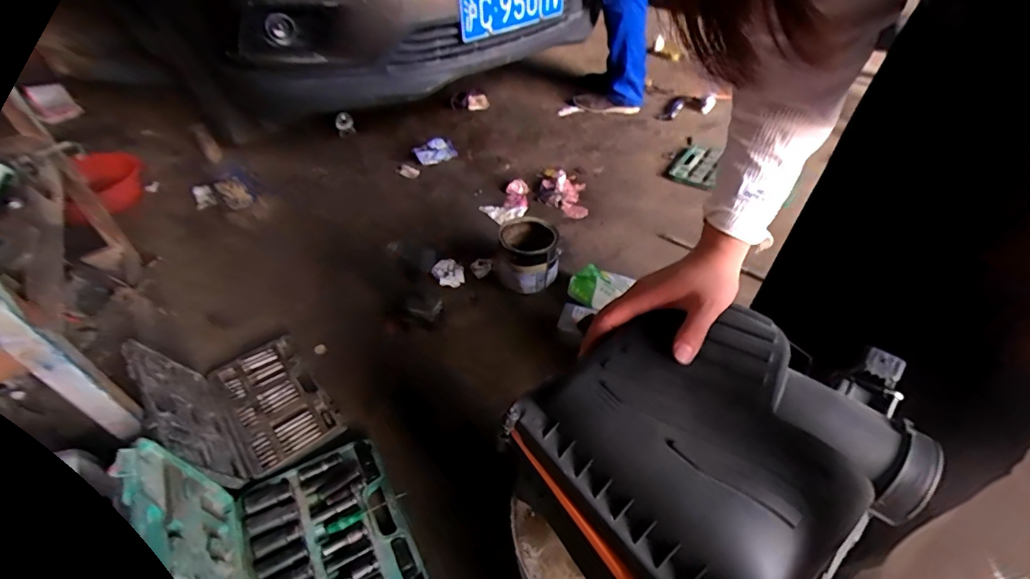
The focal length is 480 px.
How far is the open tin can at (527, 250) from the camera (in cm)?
128.4
